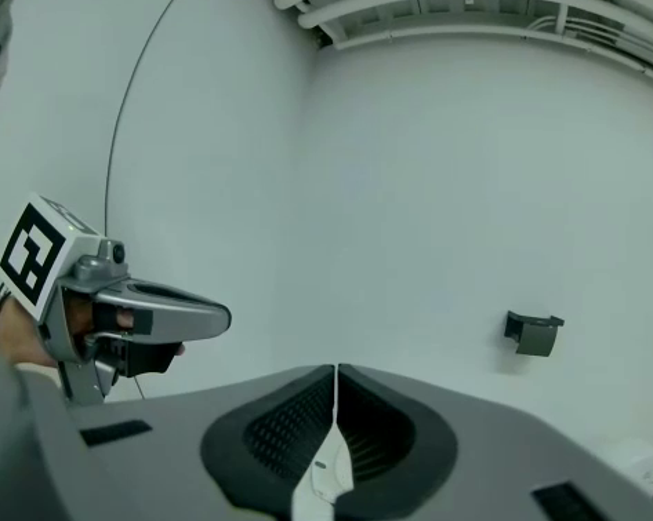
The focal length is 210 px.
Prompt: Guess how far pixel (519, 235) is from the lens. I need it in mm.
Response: 572

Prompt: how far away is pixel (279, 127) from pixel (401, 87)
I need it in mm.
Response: 635

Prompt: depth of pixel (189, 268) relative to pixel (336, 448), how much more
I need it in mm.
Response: 130

